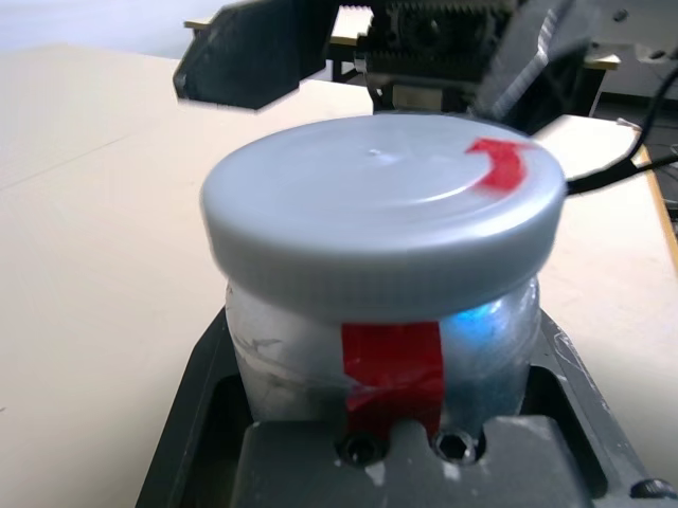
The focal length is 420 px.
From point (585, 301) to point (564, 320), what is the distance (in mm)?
33

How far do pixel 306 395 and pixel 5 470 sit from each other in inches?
7.60

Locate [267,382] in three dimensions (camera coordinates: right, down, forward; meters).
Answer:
(-0.013, 0.022, 0.073)

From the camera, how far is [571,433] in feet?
0.23

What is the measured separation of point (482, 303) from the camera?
64 millimetres

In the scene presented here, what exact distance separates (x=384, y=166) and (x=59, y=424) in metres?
0.21

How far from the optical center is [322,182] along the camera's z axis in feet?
0.23

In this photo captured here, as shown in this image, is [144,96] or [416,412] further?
[144,96]

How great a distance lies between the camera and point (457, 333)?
6.6 cm

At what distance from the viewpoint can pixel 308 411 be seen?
69mm

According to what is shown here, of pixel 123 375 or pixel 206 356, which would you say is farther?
pixel 123 375

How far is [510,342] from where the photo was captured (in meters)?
0.07

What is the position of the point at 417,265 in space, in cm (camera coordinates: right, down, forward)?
(1.0, 0.1, 5.7)

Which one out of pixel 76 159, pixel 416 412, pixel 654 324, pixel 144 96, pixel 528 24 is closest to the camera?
pixel 416 412

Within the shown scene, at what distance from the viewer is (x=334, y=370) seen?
0.07 metres

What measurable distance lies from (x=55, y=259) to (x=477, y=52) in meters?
0.30

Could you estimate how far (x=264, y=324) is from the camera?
0.07 metres

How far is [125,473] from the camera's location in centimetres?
18.1

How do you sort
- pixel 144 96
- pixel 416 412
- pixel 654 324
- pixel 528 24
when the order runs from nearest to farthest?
pixel 416 412 → pixel 528 24 → pixel 654 324 → pixel 144 96

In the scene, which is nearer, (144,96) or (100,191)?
(100,191)

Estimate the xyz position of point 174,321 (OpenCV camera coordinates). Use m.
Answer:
(-0.103, 0.040, 0.256)

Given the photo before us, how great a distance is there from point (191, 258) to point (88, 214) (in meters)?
0.11

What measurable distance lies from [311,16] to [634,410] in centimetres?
25.5
